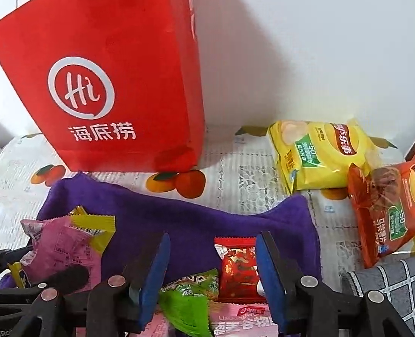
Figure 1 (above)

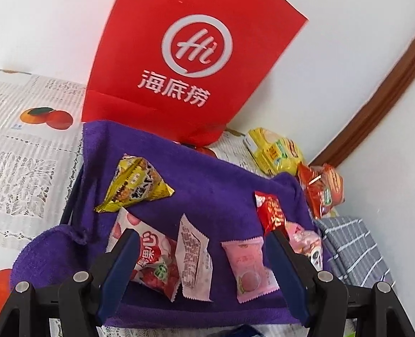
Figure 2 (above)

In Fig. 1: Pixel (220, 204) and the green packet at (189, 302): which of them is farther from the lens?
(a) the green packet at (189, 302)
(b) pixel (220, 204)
(b)

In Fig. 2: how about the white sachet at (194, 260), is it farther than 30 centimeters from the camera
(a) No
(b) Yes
(a)

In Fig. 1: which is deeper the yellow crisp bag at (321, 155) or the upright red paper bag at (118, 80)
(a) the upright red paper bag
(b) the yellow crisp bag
(b)

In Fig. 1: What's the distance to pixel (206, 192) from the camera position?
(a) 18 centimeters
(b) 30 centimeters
(b)

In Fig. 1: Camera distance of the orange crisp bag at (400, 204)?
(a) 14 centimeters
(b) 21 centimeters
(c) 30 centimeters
(b)

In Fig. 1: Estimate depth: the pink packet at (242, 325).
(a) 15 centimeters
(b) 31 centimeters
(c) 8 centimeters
(a)

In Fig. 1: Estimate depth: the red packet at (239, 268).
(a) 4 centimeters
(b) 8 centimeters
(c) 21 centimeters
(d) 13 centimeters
(c)

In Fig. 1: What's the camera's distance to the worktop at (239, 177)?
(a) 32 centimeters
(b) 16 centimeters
(a)

